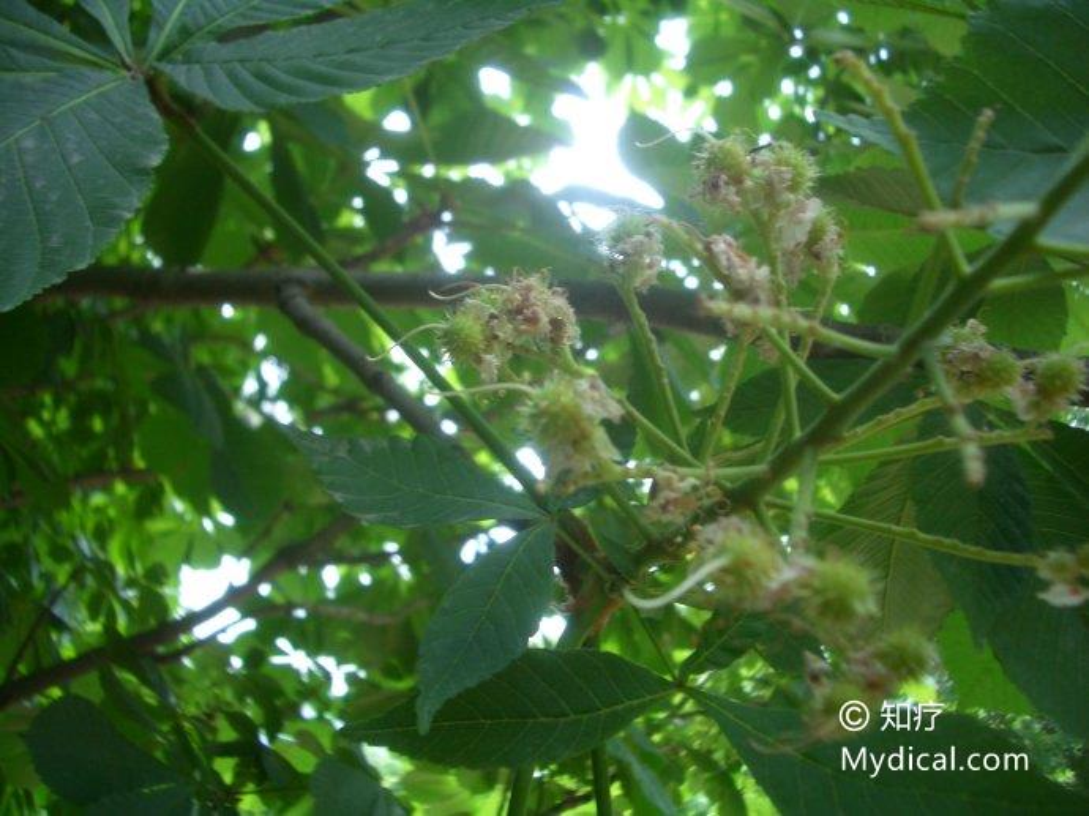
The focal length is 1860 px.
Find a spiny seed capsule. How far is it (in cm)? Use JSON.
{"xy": [573, 426], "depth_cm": 40.8}
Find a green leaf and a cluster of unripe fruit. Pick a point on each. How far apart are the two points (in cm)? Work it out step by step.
Green leaf: pixel (526, 711), depth ≈ 47.4 cm
Cluster of unripe fruit: pixel (1009, 374), depth ≈ 41.5 cm
Gap across the image ≈ 13.8 cm
Depth gap = 47.4 - 41.5 = 5.9 cm
Total distance = sqrt(gap across the image^2 + depth gap^2) = sqrt(13.8^2 + 5.9^2) = 15.0 cm
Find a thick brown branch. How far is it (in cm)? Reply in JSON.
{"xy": [390, 292], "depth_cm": 71.5}
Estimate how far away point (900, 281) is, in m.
0.607
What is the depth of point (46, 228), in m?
0.511
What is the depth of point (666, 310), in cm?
65.5
